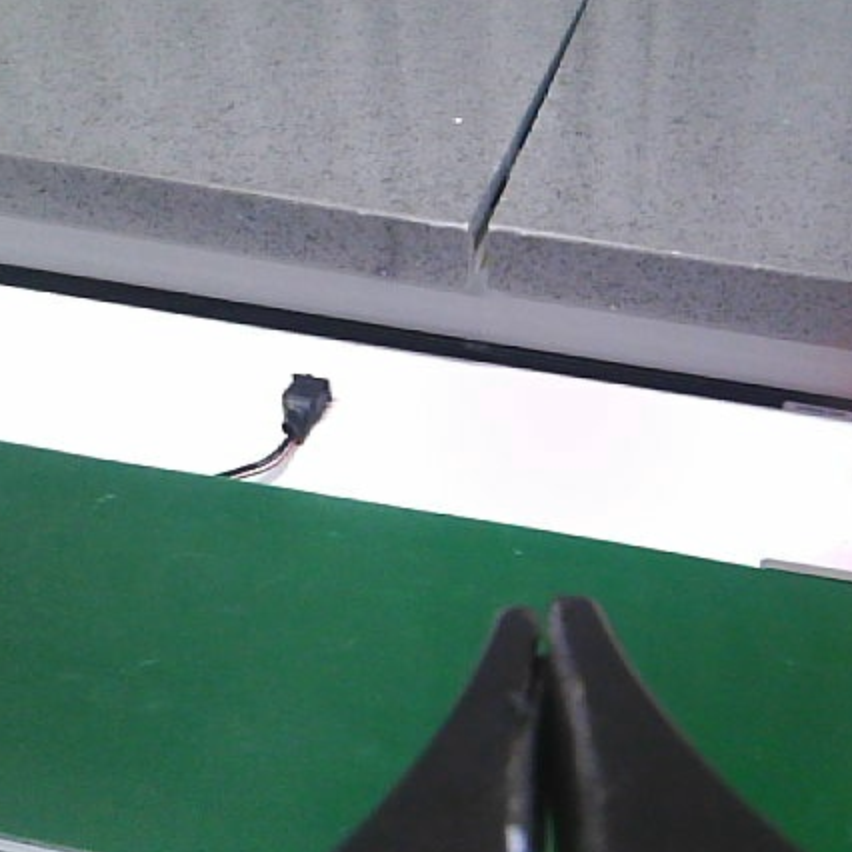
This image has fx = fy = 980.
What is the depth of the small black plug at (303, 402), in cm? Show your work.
Real size ≈ 3.4 cm
Opposite edges: (284, 431), (320, 378)
Size in pixels = √((320 - 284)² + (431 - 378)²) = 64 px
Depth = focal length × real size / size in pixels = 980 × 3.4 / 64 = 52.1 cm
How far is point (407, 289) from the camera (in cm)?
54.1
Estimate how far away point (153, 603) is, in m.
0.348
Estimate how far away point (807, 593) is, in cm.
36.6
